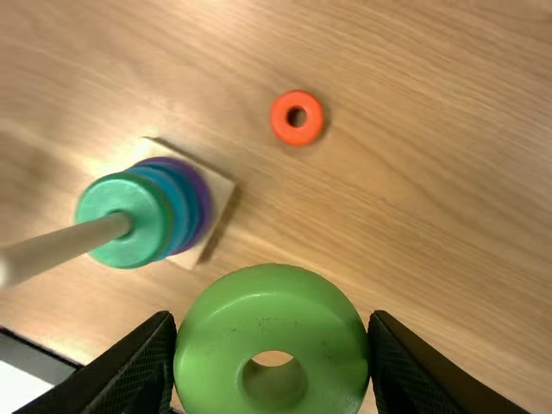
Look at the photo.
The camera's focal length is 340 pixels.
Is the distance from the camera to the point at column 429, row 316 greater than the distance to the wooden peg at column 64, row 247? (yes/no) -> Yes
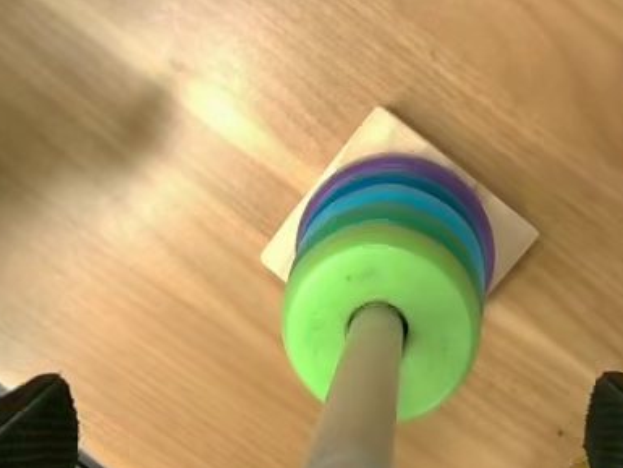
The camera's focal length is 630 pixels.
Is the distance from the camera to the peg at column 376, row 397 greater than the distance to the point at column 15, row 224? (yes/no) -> No
